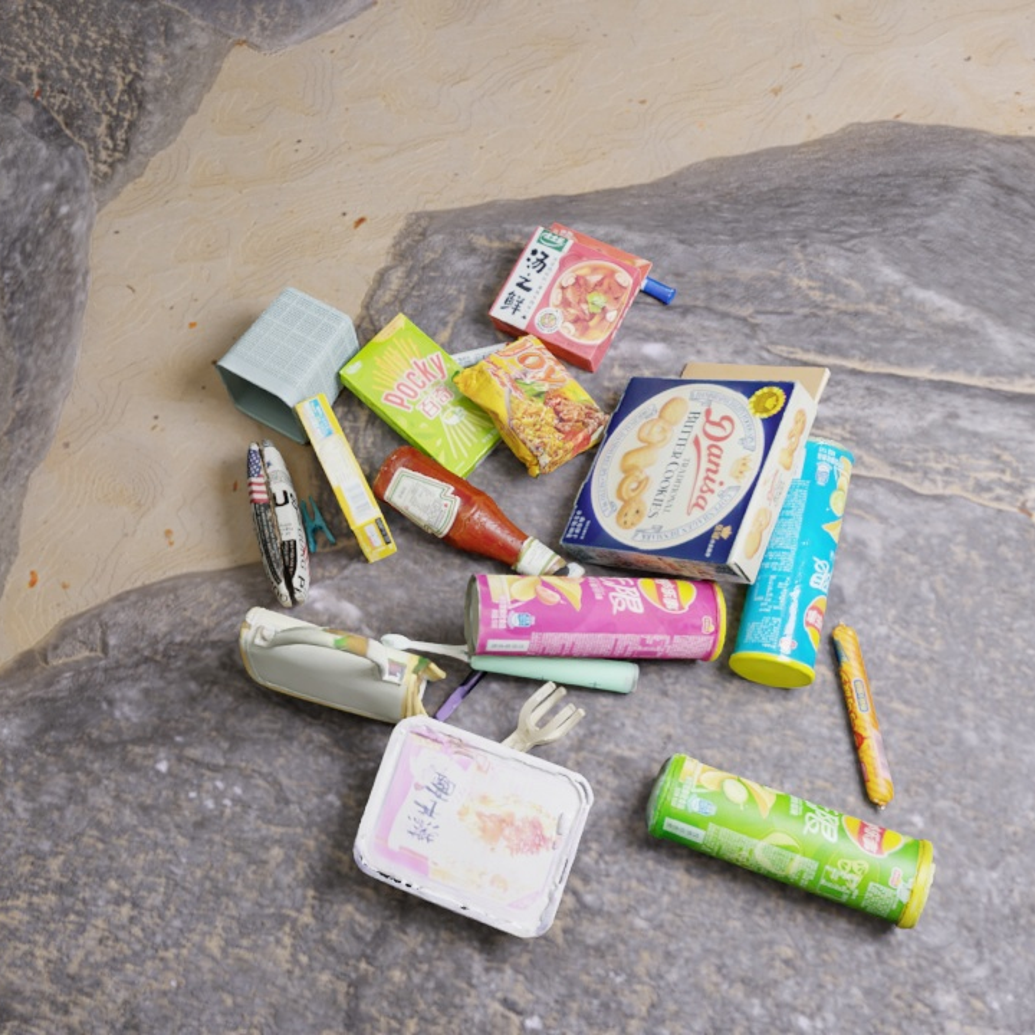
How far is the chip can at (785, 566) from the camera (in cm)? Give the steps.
Edge pixels: (833, 443), (766, 685)
Real span across the view: about 21.7 cm
Span in the image = sqrt((833 - 766)^2 + (685 - 443)^2) = 251 px
Focal length: about 1320 px
Depth = focal length * real span / span in the image = 1320 * 21.7 / 251 = 114.1 cm
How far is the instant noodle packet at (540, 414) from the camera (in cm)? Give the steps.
Edge pixels: (491, 354), (578, 454)
Real span across the view: about 12.3 cm
Span in the image = sqrt((578 - 491)^2 + (454 - 354)^2) = 133 px
Depth = focal length * real span / span in the image = 1320 * 12.3 / 133 = 122.1 cm
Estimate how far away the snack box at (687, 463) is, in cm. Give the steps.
Edge pixels: (561, 547), (813, 393)
Real span across the view: about 25.8 cm
Span in the image = sqrt((813 - 561)^2 + (547 - 393)^2) = 295 px
Depth = focal length * real span / span in the image = 1320 * 25.8 / 295 = 115.4 cm
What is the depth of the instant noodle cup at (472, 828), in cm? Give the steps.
Edge pixels: (371, 789), (573, 863)
Real span across the view: about 17.6 cm
Span in the image = sqrt((573 - 371)^2 + (863 - 789)^2) = 215 px
Depth = focal length * real span / span in the image = 1320 * 17.6 / 215 = 108.1 cm
